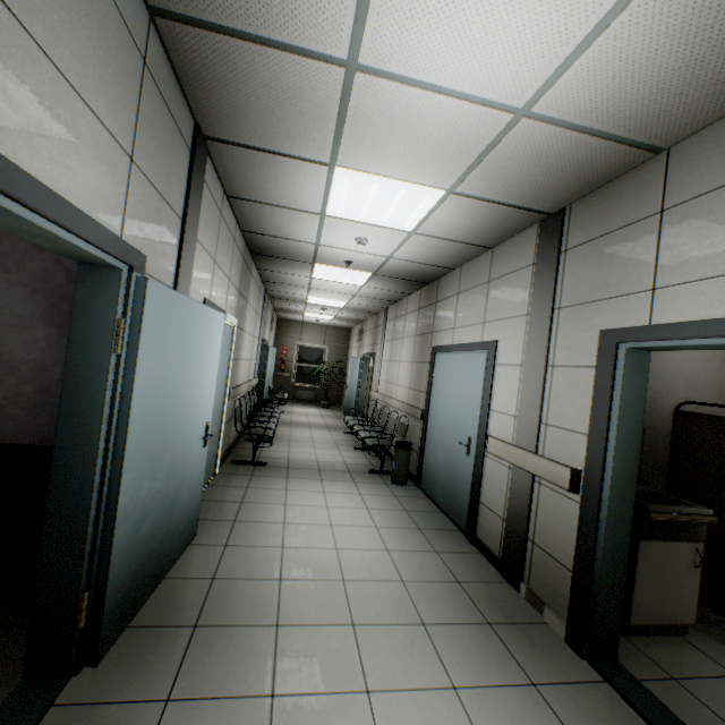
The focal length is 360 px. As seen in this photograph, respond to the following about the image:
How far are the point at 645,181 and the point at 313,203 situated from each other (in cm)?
268

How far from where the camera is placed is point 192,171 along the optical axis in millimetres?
2562

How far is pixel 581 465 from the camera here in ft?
8.55

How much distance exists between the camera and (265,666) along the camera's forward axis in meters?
2.02

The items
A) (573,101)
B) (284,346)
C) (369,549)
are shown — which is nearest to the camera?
(573,101)

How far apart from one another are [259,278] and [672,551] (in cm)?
711

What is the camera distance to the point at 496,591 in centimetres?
303

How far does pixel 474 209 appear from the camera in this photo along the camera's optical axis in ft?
10.9

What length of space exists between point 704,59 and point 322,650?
3.62 meters

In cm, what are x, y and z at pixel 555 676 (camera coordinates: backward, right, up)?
(-220, 117, -191)

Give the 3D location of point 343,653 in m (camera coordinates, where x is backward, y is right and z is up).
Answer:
(-2.19, -0.11, -1.75)

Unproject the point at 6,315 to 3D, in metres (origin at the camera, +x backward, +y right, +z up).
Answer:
(-2.41, -2.36, 0.31)

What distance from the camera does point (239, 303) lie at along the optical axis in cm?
534

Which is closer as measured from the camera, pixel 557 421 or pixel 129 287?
pixel 129 287

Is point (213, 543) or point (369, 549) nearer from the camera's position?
point (213, 543)

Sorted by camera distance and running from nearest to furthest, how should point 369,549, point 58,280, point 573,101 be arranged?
point 573,101 < point 58,280 < point 369,549

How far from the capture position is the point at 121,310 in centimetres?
186

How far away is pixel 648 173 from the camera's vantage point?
2.37m

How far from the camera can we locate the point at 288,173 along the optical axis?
122 inches

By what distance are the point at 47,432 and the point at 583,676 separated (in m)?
3.80

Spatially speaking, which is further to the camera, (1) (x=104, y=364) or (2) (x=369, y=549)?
(2) (x=369, y=549)

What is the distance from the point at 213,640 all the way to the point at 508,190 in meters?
3.77

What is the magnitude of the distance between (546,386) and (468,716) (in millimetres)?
2254
